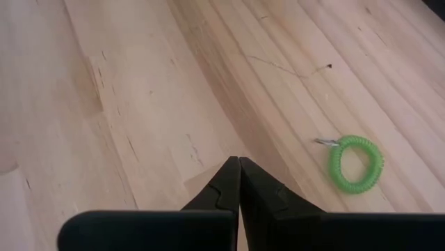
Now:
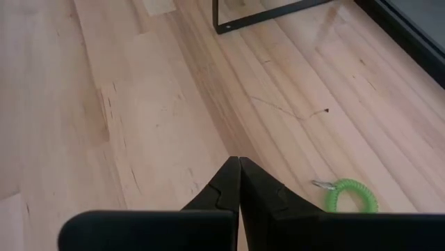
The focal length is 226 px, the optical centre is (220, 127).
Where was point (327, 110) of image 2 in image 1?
[330, 66]
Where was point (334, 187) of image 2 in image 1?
[338, 144]
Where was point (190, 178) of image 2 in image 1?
[188, 144]
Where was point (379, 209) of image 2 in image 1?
[385, 164]
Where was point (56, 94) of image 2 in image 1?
[43, 66]
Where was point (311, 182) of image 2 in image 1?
[313, 140]
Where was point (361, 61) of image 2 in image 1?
[367, 9]
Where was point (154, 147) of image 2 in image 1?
[149, 114]
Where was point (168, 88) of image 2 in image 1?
[160, 52]
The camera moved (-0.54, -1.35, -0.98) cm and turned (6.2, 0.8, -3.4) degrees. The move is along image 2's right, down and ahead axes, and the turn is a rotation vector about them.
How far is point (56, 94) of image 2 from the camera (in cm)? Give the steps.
Same point in image 1: (43, 66)
Lens distortion: small
With the camera's turn undone = (43, 66) rotated by (-6.2, -0.8, 3.4) degrees = (46, 81)
Disparity in y = 81 − 94 = -13 px
Pixels from centre = 81 − 127 = -46 px
Depth = (focal length × move down − pixels from centre × move ahead) / disparity = (226 × (-1.35) − (-46) × (-0.98)) / (-13) = (-305.1 − 45.08) / (-13) = -350.18 / (-13) = 26.9 cm
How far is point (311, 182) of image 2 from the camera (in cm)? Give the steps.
Same point in image 1: (313, 140)
Lens distortion: small
With the camera's turn undone = (313, 140) rotated by (-6.2, -0.8, 3.4) degrees = (309, 170)
Disparity in y = 170 − 182 = -12 px
Pixels from centre = 170 − 127 = 43 px
Depth = (focal length × move down − pixels from centre × move ahead) / disparity = (226 × (-1.35) − 43 × (-0.98)) / (-12) = (-305.1 − (-42.14)) / (-12) = -262.96 / (-12) = 21.9 cm
